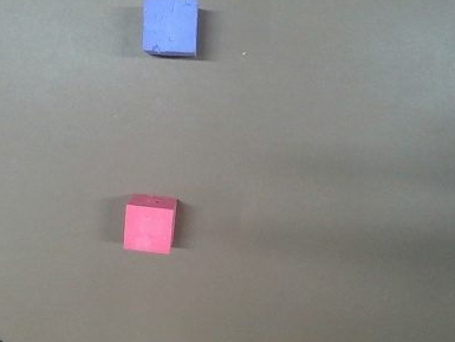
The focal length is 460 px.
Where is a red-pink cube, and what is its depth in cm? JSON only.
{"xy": [149, 223], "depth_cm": 57.2}
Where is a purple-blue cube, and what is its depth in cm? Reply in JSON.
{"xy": [171, 26], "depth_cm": 52.0}
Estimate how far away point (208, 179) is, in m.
0.612
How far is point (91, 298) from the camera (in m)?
0.663
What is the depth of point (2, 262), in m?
0.660
